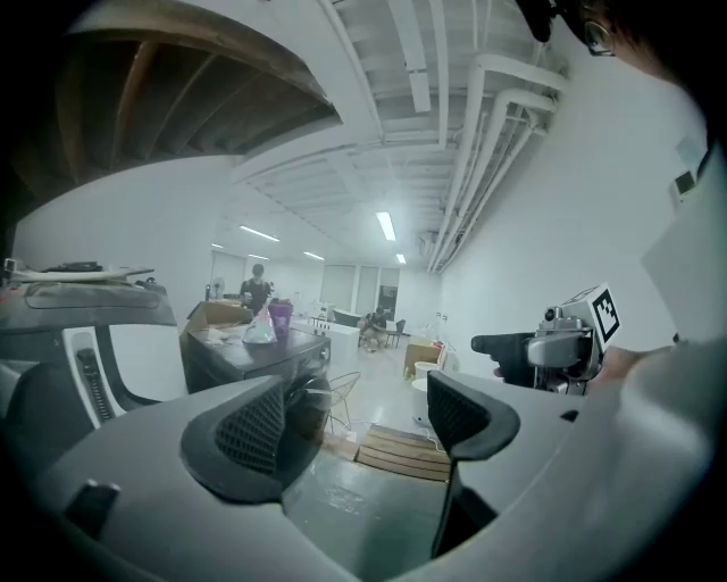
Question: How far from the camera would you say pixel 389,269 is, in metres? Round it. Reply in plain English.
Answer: Maybe 5.3 metres.

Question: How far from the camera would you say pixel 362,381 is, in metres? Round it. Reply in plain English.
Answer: Maybe 2.7 metres.

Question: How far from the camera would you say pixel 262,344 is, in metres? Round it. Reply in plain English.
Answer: Maybe 0.7 metres.

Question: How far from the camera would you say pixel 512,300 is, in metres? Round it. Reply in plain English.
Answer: Maybe 1.1 metres.

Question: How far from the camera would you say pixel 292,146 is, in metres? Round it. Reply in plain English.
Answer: Maybe 1.2 metres.

